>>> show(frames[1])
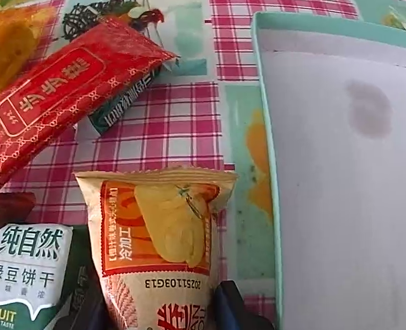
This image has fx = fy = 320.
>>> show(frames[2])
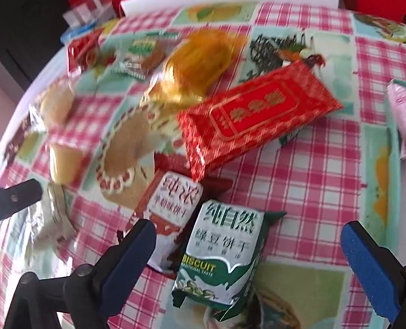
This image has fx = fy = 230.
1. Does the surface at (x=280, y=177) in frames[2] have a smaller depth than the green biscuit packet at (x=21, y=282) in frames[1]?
nope
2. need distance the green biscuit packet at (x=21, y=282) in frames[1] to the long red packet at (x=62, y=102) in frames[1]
86mm
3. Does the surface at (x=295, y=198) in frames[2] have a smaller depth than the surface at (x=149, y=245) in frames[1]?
nope
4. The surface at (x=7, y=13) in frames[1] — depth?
179mm
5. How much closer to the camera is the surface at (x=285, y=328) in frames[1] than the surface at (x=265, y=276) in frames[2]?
24mm
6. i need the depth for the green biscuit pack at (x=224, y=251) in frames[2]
131mm
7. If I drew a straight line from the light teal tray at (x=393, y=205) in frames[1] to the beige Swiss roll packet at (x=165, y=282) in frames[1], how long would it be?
123mm
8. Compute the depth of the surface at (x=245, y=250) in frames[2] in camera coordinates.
127mm
